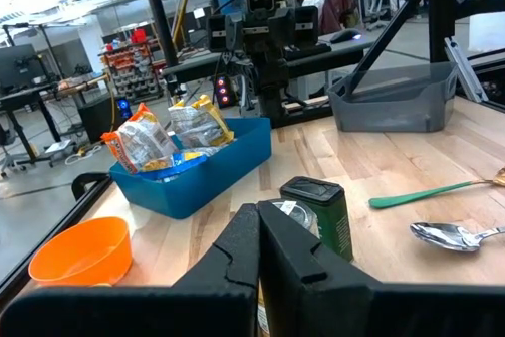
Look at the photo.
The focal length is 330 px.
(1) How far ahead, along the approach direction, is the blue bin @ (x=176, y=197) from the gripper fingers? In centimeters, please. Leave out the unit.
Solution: 32.3
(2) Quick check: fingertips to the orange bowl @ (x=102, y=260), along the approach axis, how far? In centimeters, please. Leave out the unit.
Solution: 20.1
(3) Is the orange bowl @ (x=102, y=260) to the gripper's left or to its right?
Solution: left
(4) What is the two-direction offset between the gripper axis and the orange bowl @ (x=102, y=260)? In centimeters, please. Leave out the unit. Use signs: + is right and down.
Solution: (-14.5, 17.1)
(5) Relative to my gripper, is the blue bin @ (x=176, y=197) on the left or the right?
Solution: left
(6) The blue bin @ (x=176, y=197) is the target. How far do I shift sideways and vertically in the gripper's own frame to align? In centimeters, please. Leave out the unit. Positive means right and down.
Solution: (-8.1, 15.5)
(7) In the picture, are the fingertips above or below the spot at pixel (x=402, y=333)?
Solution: above
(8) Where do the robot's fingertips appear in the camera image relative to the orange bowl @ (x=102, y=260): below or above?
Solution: above
